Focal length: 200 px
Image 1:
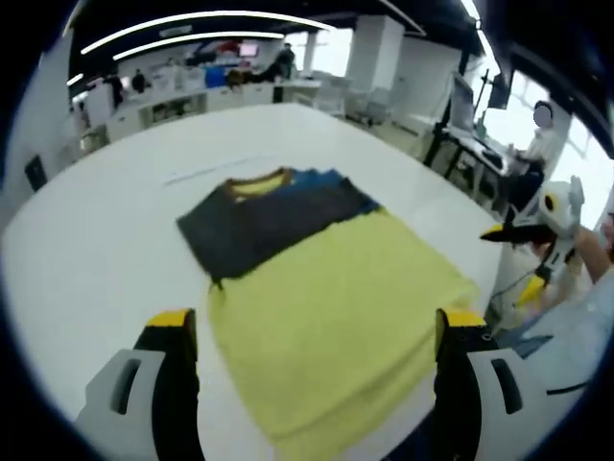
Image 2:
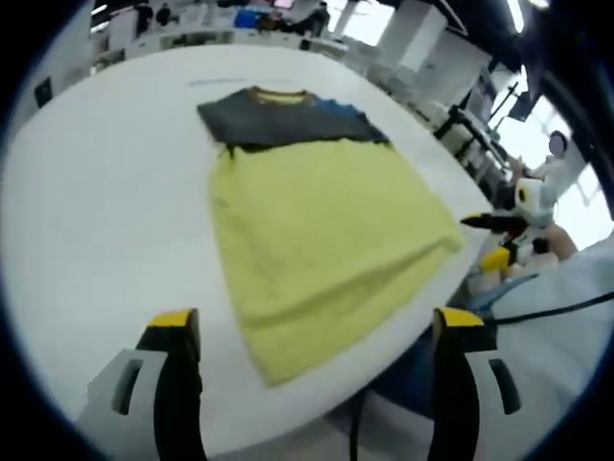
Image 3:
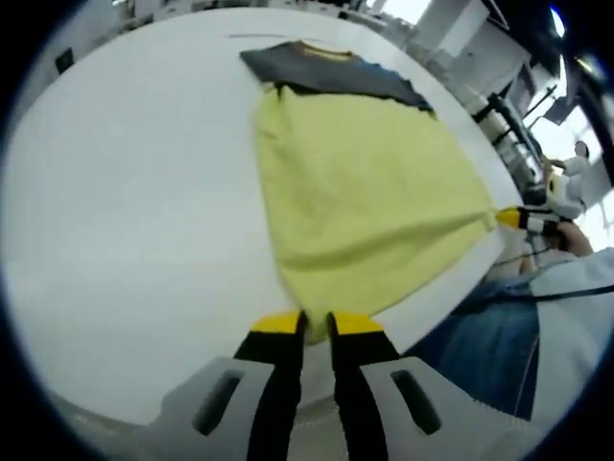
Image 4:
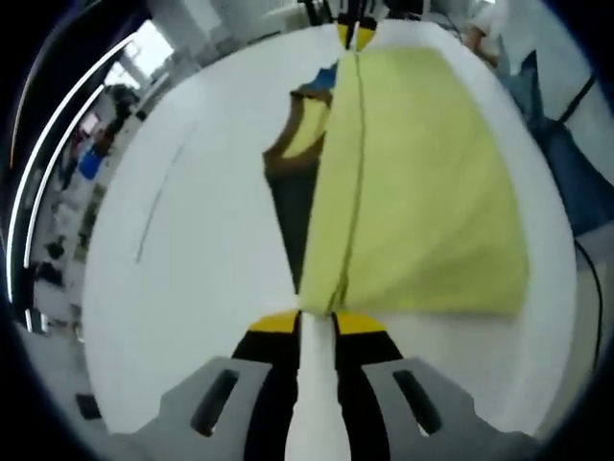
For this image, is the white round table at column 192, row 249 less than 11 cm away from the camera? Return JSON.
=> {"result": false}
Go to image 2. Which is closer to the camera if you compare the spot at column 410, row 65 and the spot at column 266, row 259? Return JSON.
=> {"result": "spot at column 266, row 259"}
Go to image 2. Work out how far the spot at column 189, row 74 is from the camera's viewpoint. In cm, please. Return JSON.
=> {"result_cm": 33}
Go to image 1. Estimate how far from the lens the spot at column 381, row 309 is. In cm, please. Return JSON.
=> {"result_cm": 23}
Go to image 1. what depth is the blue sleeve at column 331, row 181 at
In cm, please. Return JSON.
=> {"result_cm": 41}
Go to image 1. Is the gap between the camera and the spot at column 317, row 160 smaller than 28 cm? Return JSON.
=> {"result": false}
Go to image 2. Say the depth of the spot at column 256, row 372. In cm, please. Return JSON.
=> {"result_cm": 12}
